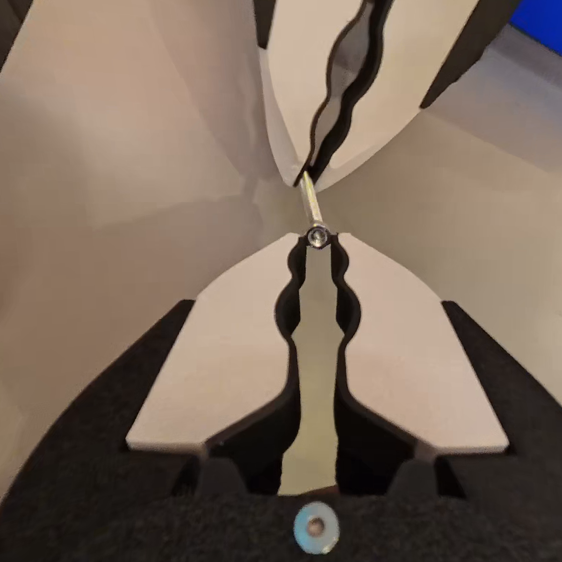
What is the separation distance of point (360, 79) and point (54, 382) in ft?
0.61

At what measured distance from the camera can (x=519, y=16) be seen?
239mm

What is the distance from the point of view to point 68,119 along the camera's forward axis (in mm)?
191

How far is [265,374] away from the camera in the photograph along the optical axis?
7.7 cm

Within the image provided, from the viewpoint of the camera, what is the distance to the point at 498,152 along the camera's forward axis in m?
0.24

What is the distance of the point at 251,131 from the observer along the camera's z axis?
21.0cm

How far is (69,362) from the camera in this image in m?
0.19

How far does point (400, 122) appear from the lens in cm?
13.9

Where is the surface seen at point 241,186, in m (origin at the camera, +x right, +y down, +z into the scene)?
(-0.019, -0.053, 0.208)

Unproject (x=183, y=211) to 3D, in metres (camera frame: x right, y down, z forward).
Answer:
(-0.048, -0.037, 0.201)

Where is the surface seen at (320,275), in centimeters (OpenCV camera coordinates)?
(2.5, -0.4, 21.5)

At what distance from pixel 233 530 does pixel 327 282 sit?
0.17 meters

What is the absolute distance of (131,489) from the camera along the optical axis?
0.06m

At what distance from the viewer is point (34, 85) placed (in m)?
0.19
